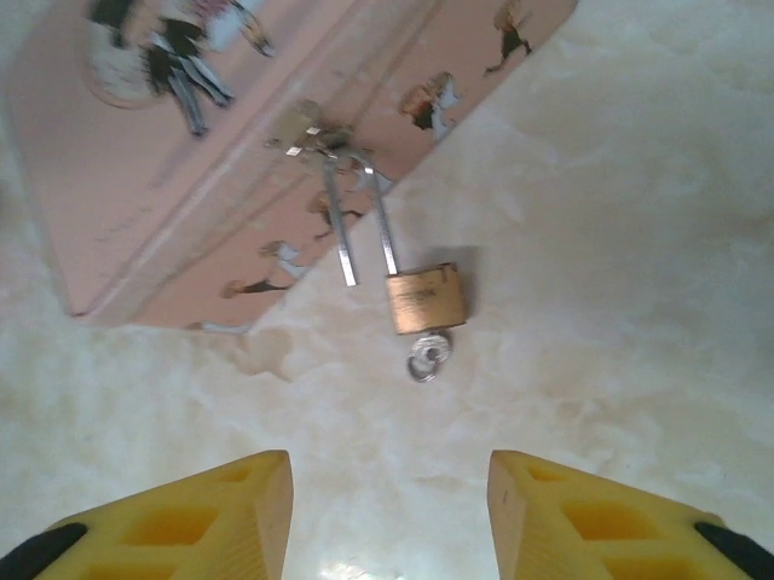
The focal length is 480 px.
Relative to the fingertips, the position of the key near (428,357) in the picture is higher.
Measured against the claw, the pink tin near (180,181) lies left.
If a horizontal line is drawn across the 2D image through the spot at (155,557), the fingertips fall above it.
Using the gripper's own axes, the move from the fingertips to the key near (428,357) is 1.8 centimeters to the right, 4.3 centimeters down and 10.8 centimeters forward.
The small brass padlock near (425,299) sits 10.7 centimeters from the gripper's fingertips.
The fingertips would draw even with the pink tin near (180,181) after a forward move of 10.5 centimeters.
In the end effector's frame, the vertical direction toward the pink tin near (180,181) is up.
